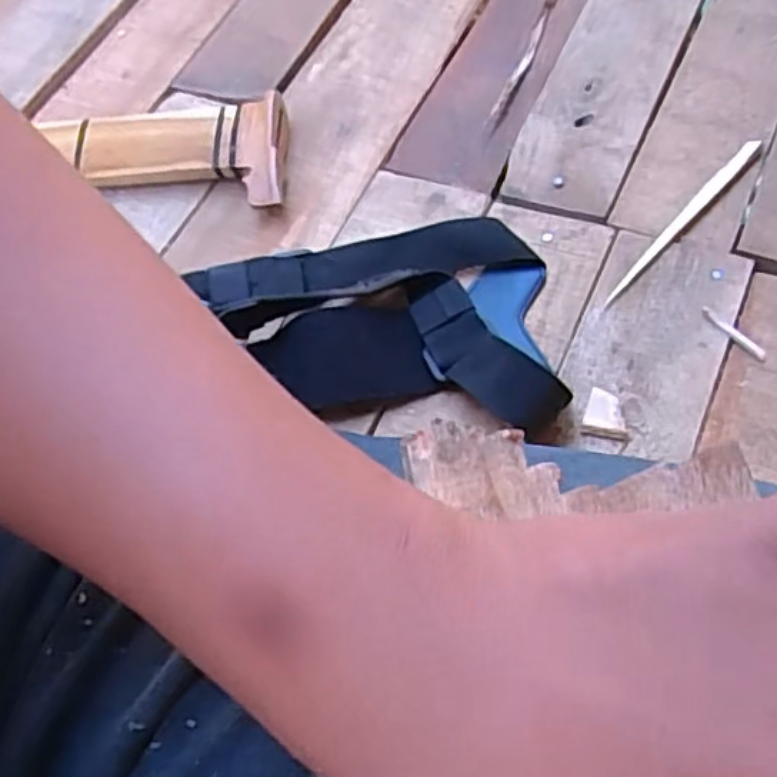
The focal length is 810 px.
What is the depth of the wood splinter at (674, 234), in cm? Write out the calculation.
Opposite edges: (763, 142), (606, 300)
Physical span: about 15.0 cm
Span in the image = sqrt((763 - 606)^2 + (300 - 142)^2) = 223 px
Depth = focal length * physical span / span in the image = 810 * 15.0 / 223 = 54.5 cm
